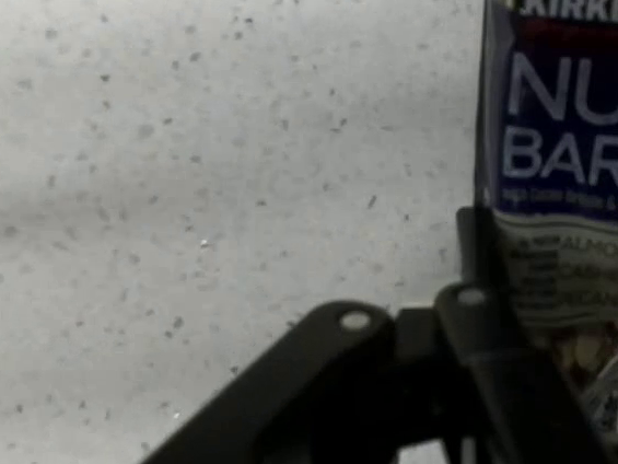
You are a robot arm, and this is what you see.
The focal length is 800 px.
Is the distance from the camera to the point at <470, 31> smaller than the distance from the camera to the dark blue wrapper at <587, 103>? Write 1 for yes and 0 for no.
0

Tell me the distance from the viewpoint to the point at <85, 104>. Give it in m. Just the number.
0.212

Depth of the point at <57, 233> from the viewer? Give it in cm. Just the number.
22.5

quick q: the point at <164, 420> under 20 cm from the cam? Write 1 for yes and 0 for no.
0

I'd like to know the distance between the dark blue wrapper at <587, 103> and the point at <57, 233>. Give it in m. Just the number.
0.148

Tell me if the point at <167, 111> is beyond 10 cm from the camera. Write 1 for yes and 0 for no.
1

